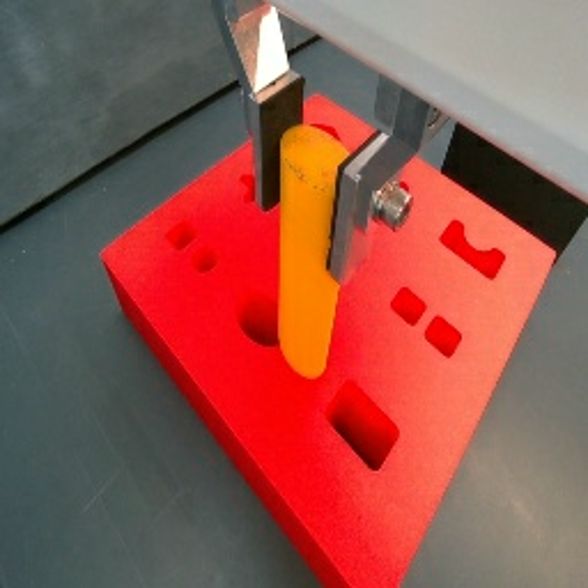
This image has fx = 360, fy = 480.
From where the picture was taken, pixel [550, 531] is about 21.2cm away.
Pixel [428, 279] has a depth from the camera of 23.9cm.
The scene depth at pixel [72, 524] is 20.7cm.
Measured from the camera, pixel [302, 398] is 19.6cm away.
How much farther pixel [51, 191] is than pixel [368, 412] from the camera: 12.8cm.
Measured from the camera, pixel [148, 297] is 22.6cm away.
